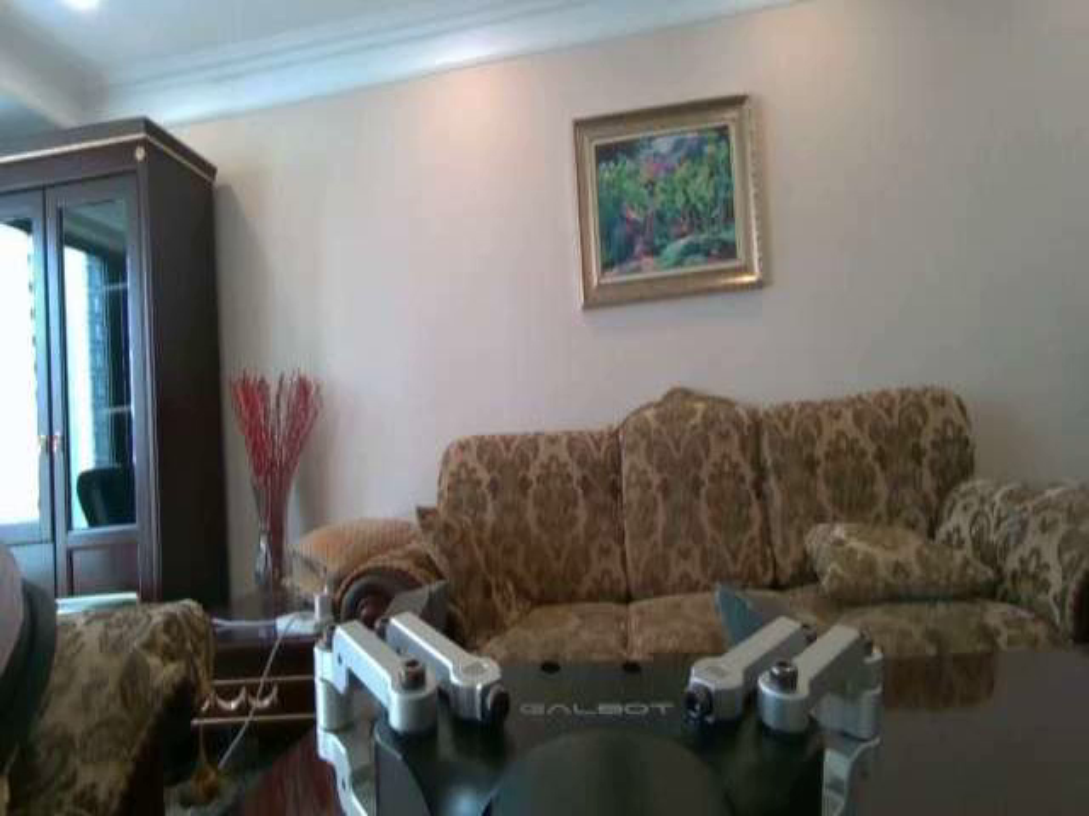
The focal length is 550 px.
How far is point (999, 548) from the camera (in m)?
1.605
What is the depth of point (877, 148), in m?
2.368
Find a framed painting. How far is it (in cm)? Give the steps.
Location: (667, 174)
Endpoints: (578, 208), (758, 194)
Apparent size = √((758 − 578)² + (208 − 194)²) = 181 px
Actual size ≈ 78.8 cm
Depth = focal length × actual size ÷ apparent size = 550 × 78.8 ÷ 181 = 239.4 cm
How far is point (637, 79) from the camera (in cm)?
250.8
